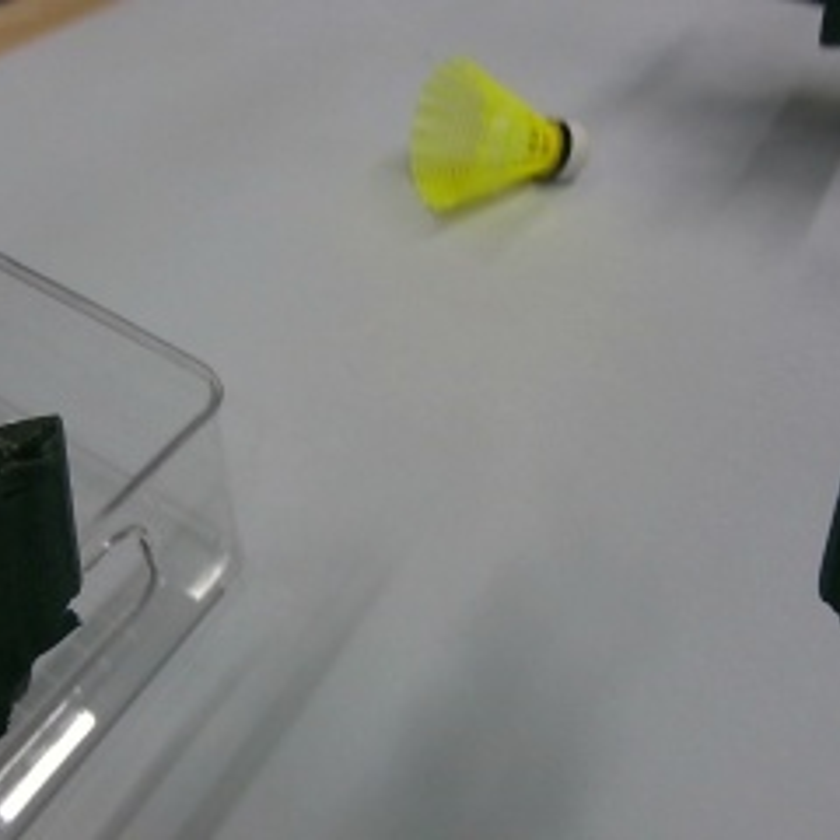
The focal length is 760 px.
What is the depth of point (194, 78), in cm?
40.6
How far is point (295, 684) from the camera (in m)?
0.210
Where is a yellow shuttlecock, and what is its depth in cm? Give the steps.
Position in the image: (488, 148)
Edge pixels: (471, 62), (506, 187)
Apparent span = sqrt((506 - 471)^2 + (187 - 62)^2) = 130 px
Actual span ≈ 5.4 cm
Depth = focal length * actual span / apparent span = 760 * 5.4 / 130 = 31.6 cm
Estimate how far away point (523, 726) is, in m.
0.206
